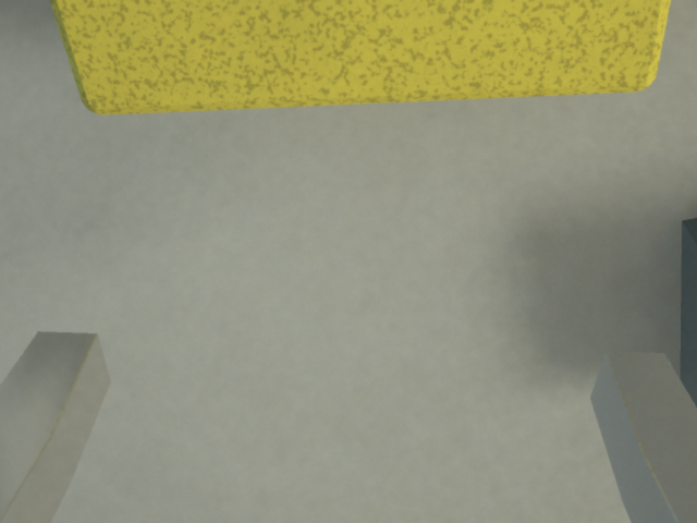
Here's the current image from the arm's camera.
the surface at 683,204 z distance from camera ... 16 cm
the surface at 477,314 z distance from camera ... 18 cm
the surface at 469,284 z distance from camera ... 18 cm
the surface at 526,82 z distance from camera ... 11 cm
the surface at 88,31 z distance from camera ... 10 cm
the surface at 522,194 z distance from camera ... 16 cm
